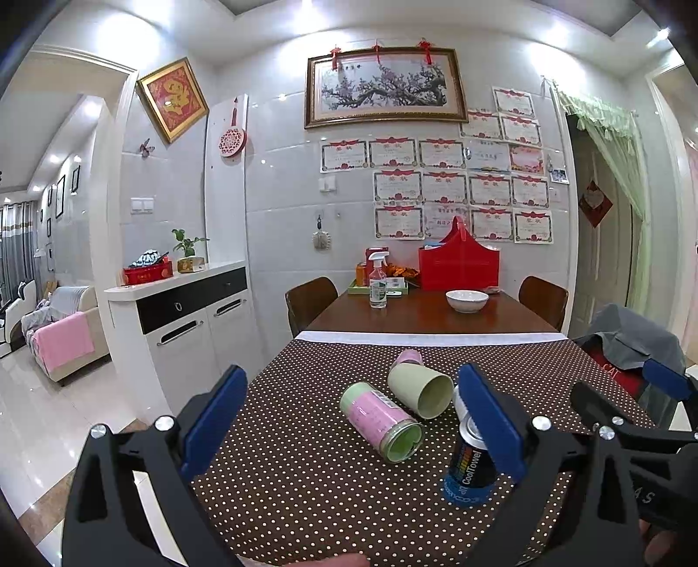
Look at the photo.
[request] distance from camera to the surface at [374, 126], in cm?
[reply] 138.7 centimetres
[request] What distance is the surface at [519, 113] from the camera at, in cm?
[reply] 115.6 centimetres
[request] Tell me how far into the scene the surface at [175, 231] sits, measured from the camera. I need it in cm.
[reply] 128.1 centimetres
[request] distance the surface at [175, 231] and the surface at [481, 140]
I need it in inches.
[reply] 73.7 inches
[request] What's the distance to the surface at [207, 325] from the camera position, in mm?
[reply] 1332 millimetres
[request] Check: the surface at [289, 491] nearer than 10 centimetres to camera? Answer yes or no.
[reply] No
